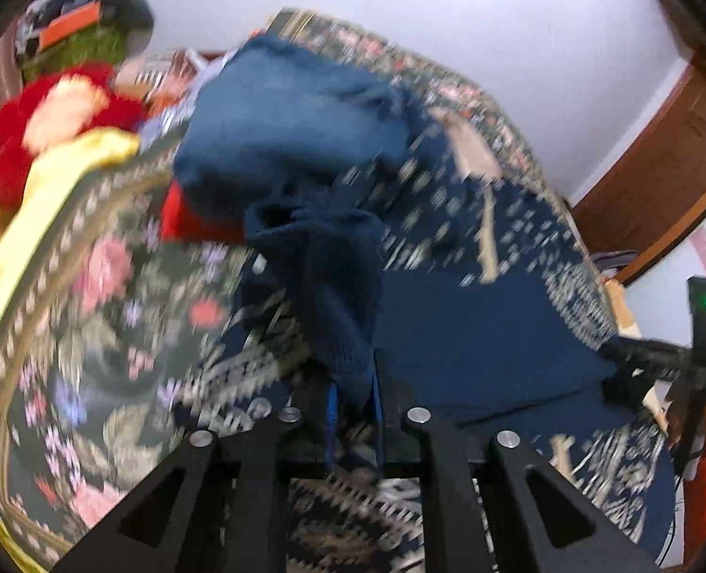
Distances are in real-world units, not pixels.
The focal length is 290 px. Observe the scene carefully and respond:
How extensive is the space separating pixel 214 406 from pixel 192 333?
52 millimetres

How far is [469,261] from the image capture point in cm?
25.7

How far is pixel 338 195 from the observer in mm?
175

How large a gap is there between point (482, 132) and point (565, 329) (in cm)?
40.7

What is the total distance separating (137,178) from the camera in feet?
0.656

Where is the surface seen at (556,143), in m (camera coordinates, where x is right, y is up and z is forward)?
(1.351, 0.949, 1.401)

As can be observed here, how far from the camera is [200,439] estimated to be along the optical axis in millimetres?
62

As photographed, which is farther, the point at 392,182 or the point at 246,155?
the point at 392,182

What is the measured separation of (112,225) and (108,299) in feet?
0.202

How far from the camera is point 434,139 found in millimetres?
196

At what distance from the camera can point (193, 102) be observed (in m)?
0.314

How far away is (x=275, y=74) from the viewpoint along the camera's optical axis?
0.224 metres

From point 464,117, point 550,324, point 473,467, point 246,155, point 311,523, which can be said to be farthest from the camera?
point 464,117

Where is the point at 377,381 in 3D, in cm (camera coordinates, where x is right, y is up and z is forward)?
(0.8, -3.3, 9.7)

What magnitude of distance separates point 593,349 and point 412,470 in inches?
11.80

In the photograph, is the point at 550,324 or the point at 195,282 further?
the point at 550,324

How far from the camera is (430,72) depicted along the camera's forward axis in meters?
0.551

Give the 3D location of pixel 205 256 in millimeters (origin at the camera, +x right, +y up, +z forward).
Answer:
(-114, 23, 203)

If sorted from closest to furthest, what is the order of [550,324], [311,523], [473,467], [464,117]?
[473,467] → [311,523] → [550,324] → [464,117]

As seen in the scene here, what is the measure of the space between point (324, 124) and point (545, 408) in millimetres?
275

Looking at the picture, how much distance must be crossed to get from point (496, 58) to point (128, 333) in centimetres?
169.6

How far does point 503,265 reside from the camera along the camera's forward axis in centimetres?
26.3

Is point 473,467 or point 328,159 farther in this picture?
point 328,159
